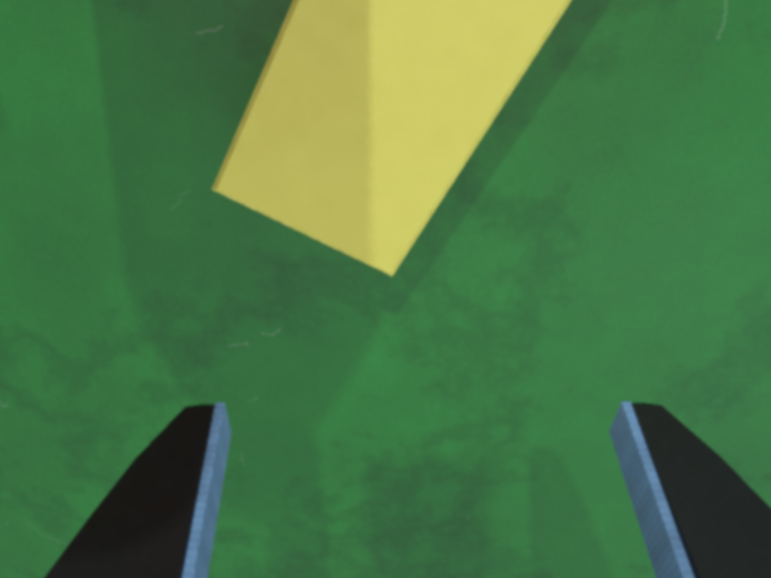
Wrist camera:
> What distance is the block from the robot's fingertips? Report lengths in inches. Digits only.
3
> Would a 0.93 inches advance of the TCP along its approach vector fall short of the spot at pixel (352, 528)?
yes
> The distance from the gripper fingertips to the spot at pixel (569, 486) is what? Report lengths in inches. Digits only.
6
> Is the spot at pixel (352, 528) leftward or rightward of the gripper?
left
